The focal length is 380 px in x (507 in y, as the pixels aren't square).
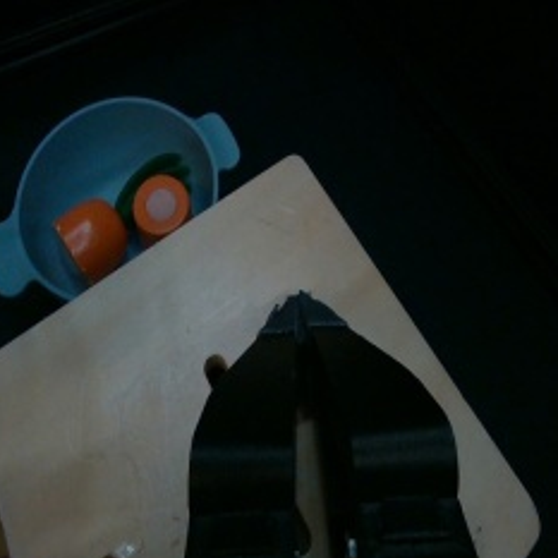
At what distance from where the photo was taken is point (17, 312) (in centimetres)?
26.2

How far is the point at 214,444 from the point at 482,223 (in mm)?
364

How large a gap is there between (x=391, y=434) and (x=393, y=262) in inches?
11.08

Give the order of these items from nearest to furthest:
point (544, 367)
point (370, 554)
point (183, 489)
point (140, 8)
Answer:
1. point (370, 554)
2. point (183, 489)
3. point (544, 367)
4. point (140, 8)

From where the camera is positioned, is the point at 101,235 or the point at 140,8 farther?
the point at 140,8

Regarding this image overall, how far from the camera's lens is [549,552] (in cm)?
26.1

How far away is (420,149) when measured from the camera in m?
0.391

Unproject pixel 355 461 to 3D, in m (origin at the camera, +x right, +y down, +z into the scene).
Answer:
(0.015, 0.026, 0.071)

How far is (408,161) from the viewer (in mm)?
384

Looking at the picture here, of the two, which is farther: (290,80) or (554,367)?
(290,80)

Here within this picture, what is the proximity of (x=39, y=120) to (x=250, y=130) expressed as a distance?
0.193 meters

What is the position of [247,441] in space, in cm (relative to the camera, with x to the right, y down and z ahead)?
(-0.6, 2.4, 7.3)

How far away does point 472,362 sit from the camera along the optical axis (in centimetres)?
30.9

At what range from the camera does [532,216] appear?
1.163ft

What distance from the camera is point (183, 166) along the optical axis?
293mm

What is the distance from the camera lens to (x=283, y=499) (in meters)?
0.070

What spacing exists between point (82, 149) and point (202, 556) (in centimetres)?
27.0

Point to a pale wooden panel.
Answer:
[144,439]
